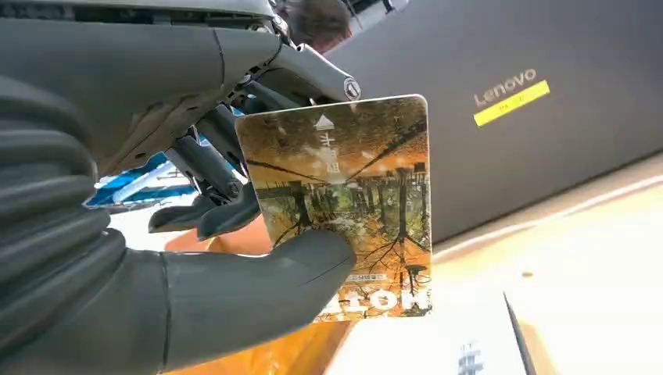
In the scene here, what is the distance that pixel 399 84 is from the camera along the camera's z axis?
34.2 cm

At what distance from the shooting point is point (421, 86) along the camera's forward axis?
0.34 metres
